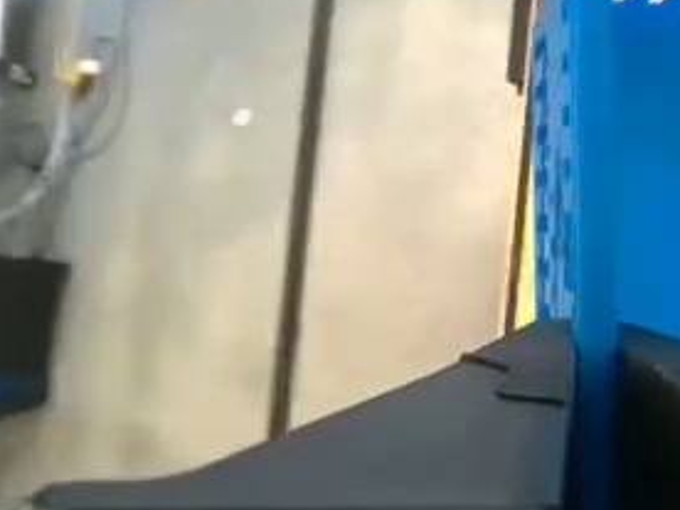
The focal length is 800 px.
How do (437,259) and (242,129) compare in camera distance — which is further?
(242,129)

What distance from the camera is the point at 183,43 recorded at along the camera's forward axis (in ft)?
7.972

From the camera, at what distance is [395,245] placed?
5.551 ft

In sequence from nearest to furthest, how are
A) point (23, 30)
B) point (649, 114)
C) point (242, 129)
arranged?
point (649, 114) < point (242, 129) < point (23, 30)

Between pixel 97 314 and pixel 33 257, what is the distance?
250 millimetres

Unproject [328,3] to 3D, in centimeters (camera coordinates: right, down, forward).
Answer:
(-2.1, -60.9, 195.8)

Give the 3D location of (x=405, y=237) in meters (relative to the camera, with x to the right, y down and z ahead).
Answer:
(0.141, -0.036, 1.675)

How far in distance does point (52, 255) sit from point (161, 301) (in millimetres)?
555

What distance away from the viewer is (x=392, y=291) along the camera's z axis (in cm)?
168.0

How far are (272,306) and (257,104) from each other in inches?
20.92

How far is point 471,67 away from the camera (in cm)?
159.3

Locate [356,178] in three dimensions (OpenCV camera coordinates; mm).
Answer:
(43, -171, 1812)

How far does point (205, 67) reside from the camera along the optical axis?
7.628ft

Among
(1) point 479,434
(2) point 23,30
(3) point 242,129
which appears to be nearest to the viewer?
(1) point 479,434

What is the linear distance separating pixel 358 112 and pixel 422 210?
0.323m

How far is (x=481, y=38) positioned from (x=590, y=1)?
1.570 metres

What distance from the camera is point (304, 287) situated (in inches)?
74.53

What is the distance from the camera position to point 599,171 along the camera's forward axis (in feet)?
0.294

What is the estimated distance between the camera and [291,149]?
78.43 inches

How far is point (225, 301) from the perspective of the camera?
2115 mm

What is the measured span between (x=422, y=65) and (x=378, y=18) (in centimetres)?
20.0

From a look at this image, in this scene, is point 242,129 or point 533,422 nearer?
point 533,422

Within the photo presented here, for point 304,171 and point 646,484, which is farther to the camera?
point 304,171
